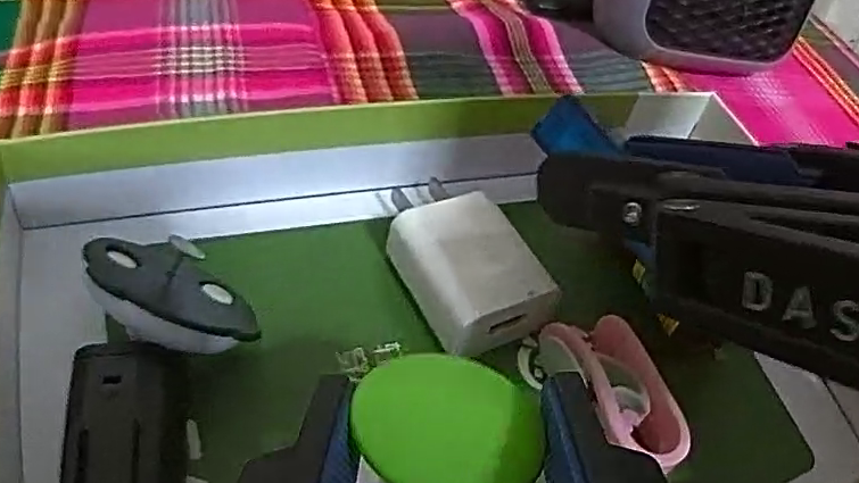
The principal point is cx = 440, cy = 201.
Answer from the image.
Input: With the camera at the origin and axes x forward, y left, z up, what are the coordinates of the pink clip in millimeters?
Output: (170, -45, -47)
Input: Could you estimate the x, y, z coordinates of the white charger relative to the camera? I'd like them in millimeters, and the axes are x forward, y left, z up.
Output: (179, -8, -17)
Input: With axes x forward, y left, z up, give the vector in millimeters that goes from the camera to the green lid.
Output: (107, -1, -37)
